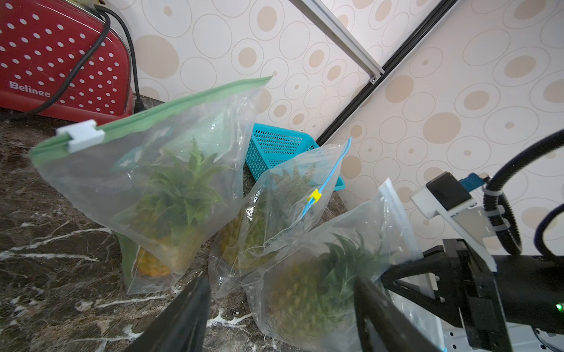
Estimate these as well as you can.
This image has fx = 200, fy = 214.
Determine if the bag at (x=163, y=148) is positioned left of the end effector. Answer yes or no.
yes
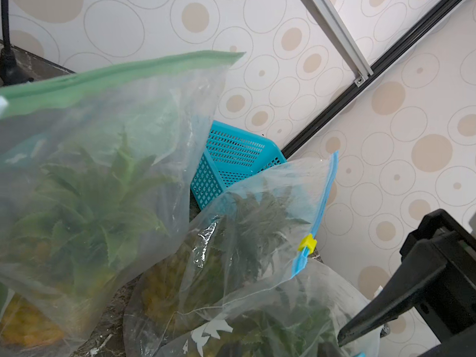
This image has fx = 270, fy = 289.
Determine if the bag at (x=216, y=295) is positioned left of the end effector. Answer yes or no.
yes
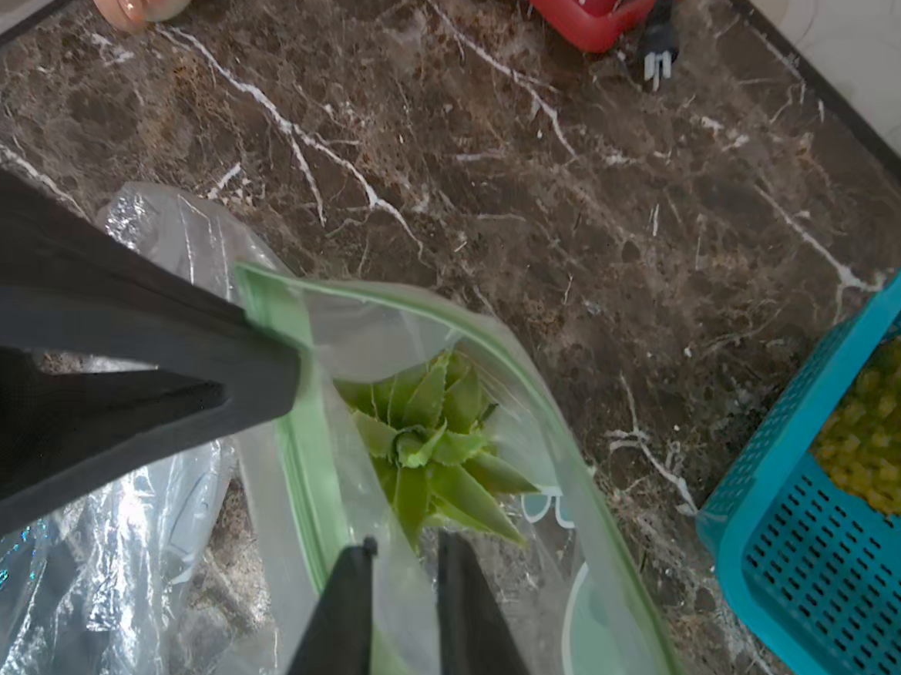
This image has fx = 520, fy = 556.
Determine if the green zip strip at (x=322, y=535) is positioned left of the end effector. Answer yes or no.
yes
